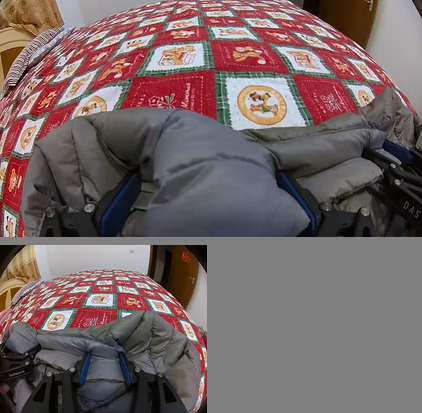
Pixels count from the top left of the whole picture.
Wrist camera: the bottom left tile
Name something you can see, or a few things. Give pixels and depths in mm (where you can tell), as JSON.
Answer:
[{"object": "cream headboard", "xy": [9, 288]}, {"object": "grey puffer jacket", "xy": [103, 338], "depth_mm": 116}]

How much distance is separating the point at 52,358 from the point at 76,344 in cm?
4.8

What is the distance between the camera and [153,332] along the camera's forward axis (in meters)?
0.127

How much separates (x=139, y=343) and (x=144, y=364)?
0.037 meters

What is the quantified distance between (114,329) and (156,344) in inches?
3.34

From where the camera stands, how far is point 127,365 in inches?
3.36

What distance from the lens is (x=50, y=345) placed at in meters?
0.117

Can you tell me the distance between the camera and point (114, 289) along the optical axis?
293 mm

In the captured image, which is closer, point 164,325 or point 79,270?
point 164,325

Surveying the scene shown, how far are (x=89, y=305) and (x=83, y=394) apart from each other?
0.700ft

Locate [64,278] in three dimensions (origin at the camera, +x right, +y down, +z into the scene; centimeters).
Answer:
(-39.9, -56.2, 57.6)

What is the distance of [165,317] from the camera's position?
0.186 meters

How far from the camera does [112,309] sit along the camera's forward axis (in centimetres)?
20.3

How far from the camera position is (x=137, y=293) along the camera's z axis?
0.277 metres

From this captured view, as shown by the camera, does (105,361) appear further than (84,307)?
No

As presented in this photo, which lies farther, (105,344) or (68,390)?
(105,344)

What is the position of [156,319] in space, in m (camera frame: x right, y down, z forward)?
(0.100, -0.028, 0.125)

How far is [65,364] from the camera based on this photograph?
101 mm
